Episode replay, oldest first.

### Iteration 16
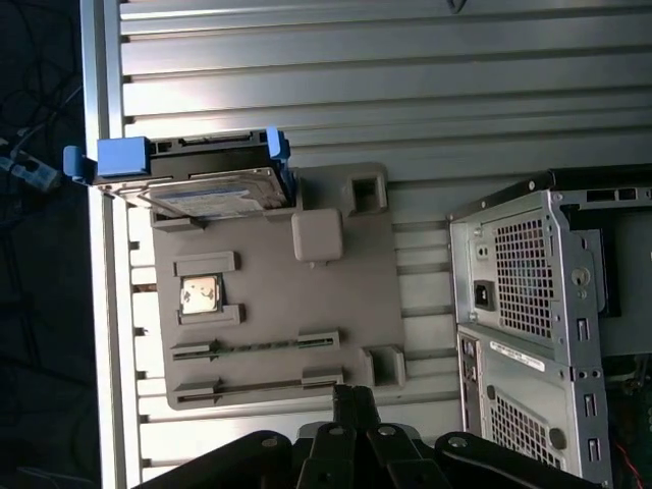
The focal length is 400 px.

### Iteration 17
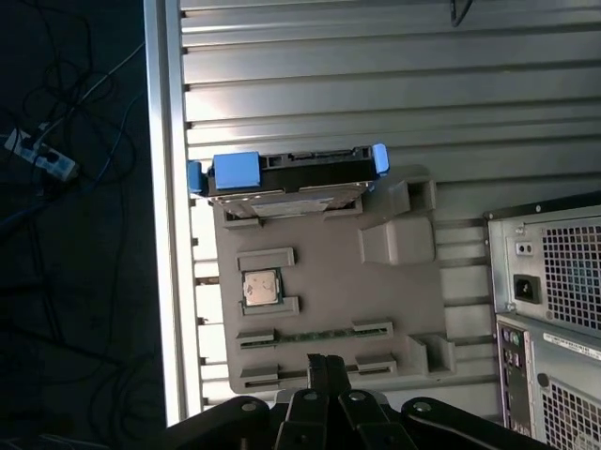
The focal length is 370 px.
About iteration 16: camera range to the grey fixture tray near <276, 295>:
37 cm
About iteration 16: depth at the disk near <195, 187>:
24 cm
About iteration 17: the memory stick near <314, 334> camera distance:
36 cm
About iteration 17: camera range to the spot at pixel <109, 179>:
117 cm
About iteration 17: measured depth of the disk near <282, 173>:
22 cm
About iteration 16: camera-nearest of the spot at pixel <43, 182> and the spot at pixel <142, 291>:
the spot at pixel <142, 291>
